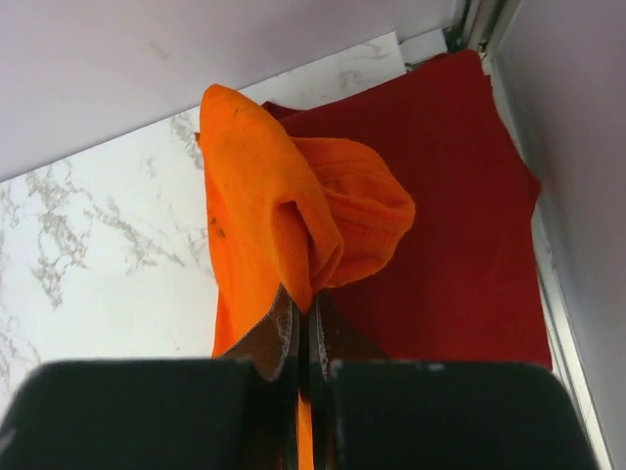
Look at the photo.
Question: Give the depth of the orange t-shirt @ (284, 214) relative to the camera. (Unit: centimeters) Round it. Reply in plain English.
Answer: That's 12 cm.

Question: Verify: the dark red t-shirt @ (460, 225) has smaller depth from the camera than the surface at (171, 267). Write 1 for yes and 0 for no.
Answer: 1

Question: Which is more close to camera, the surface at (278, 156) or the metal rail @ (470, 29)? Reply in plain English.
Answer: The surface at (278, 156) is closest.

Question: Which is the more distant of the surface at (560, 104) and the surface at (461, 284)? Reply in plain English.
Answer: The farther one is the surface at (461, 284).

